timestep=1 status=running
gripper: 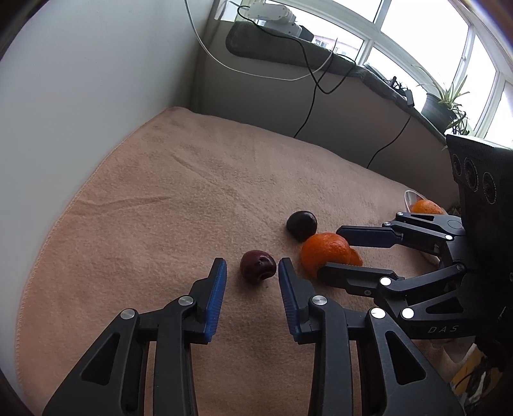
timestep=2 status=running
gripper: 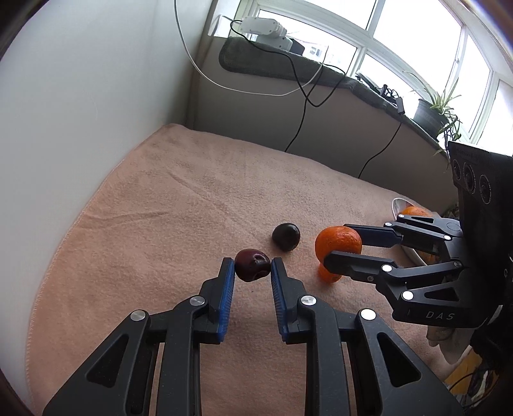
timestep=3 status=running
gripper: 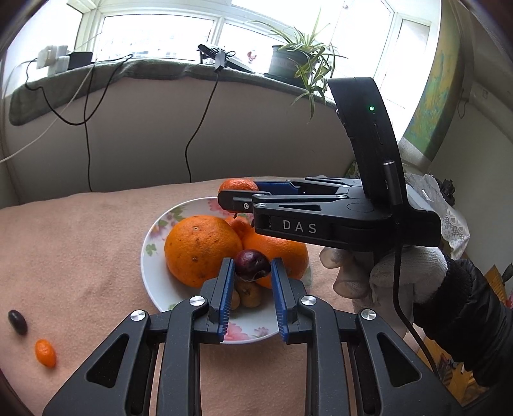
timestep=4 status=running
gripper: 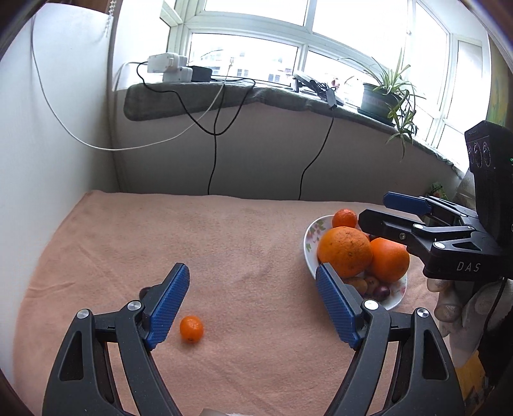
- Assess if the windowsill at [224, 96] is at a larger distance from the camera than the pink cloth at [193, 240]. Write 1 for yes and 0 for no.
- 1
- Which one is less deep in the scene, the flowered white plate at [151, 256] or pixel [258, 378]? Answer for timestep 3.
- When the flowered white plate at [151, 256] and pixel [258, 378] are compared by distance to the camera, the closer is pixel [258, 378].
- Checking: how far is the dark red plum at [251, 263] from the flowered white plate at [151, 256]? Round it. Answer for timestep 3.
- The dark red plum at [251, 263] and the flowered white plate at [151, 256] sit about 11 centimetres from each other.
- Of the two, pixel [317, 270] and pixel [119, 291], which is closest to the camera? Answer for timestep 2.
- Comparing pixel [317, 270] and pixel [119, 291], the smaller distance from the camera belongs to pixel [119, 291].
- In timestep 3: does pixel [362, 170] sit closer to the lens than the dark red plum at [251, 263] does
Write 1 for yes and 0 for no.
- 1
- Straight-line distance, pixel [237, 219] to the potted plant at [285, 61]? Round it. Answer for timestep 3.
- The potted plant at [285, 61] lies at a distance from pixel [237, 219] of about 47 centimetres.
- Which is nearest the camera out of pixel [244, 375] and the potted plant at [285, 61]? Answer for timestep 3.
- Checking pixel [244, 375] against the potted plant at [285, 61], the one with less depth is pixel [244, 375].
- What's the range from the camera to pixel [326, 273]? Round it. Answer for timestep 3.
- The depth of pixel [326, 273] is 24 centimetres.
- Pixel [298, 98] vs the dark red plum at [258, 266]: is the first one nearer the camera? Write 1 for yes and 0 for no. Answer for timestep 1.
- 0
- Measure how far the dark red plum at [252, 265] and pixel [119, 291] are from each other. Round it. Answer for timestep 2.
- Measured point to point, the dark red plum at [252, 265] and pixel [119, 291] are 10 centimetres apart.
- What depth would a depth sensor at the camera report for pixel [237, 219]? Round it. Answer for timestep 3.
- The distance between the lens and pixel [237, 219] is 22 centimetres.
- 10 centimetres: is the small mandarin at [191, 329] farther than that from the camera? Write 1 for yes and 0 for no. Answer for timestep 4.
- 1
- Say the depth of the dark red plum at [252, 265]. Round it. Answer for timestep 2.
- The dark red plum at [252, 265] appears at a camera distance of 12 centimetres.
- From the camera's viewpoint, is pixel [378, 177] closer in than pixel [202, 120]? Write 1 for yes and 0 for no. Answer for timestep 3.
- 1
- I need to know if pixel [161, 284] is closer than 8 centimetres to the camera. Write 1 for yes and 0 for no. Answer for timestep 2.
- 0
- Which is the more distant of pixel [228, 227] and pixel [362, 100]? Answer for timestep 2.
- Between pixel [228, 227] and pixel [362, 100], the greater distance from the camera belongs to pixel [362, 100].
